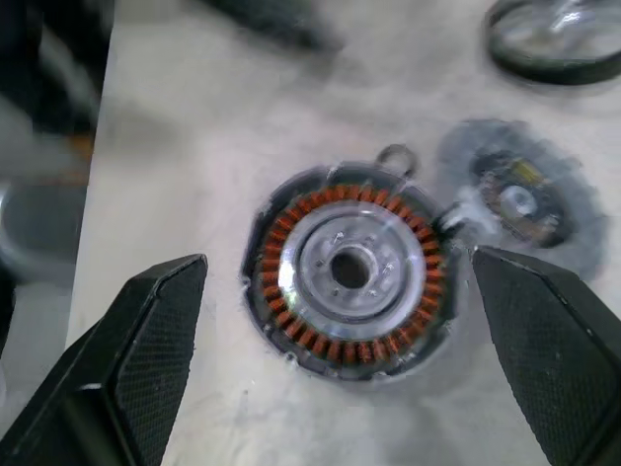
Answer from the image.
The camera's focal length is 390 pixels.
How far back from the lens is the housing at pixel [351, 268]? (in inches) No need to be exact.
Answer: Roughly 7 in
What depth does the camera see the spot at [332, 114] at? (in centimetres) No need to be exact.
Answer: Roughly 22 cm
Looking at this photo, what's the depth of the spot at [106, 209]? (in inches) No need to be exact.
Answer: Roughly 8 in
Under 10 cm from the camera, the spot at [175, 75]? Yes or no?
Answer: No
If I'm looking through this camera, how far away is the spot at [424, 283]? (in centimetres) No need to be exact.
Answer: Roughly 17 cm
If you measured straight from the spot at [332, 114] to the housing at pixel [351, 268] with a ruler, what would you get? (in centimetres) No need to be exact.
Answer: Roughly 9 cm
